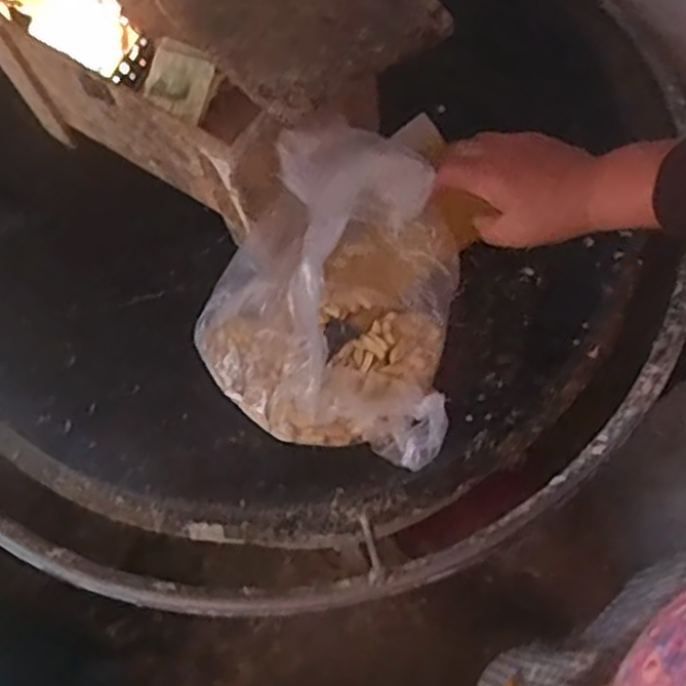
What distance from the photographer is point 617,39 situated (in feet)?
2.468

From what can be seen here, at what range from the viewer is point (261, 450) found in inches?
21.98

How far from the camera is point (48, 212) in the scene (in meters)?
0.683

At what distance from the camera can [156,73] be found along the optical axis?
0.611 metres

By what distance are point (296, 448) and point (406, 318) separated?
129 millimetres

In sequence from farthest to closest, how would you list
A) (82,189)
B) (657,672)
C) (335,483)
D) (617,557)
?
1. (617,557)
2. (82,189)
3. (335,483)
4. (657,672)

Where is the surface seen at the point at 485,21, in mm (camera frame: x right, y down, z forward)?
(141, -317, 736)

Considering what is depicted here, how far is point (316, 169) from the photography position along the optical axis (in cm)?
48.5

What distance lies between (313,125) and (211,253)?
0.156 metres

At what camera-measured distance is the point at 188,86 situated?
0.591 metres

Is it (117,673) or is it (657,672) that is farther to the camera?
(117,673)

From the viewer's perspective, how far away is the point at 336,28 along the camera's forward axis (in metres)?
0.516

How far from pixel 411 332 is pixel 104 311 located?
253 mm

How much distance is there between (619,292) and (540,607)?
79.3 cm

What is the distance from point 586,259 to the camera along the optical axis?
609 mm

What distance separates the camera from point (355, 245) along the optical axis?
23.69 inches

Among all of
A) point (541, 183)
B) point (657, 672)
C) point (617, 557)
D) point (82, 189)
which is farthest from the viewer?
point (617, 557)

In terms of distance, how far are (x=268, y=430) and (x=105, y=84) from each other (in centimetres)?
26.8

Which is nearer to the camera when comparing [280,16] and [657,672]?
[657,672]

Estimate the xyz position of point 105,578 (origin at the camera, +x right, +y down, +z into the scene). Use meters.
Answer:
(-0.179, 0.178, 0.570)

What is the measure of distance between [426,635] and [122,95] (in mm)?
1023

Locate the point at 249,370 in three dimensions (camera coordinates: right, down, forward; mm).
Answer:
(-69, 21, 557)

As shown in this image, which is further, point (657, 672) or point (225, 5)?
point (225, 5)
